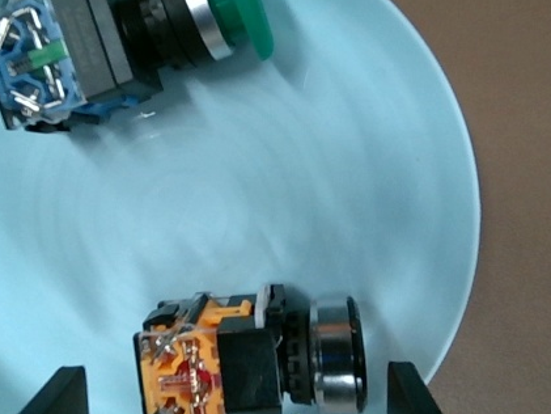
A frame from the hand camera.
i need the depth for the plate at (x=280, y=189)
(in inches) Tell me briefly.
In camera coordinates, the plate at (x=280, y=189) has a depth of 7 inches.
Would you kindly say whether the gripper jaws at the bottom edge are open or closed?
The gripper jaws are open, with a wide gap between them.
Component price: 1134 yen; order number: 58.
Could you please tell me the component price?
1134 yen
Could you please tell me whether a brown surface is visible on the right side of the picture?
Yes, it is.
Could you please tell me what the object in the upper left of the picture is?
It is an electrical switch with a blue and black body and a green handle.
